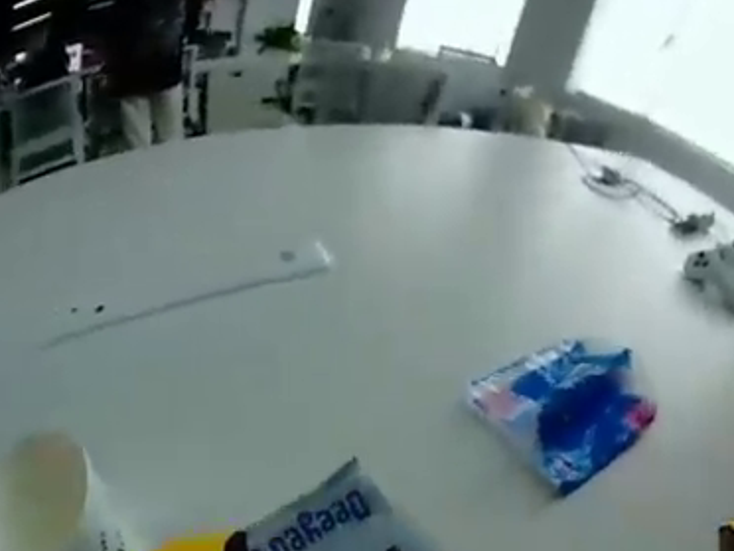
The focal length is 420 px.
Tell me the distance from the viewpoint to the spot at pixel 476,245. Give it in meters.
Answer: 0.491 m
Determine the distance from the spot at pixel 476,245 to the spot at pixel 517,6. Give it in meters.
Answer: 3.075 m
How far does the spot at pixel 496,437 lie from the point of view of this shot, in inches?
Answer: 10.0 in
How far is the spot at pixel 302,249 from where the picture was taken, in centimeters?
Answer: 44.4 cm
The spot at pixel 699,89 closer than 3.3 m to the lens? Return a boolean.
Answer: true
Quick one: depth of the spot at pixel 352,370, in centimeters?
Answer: 30.1 cm
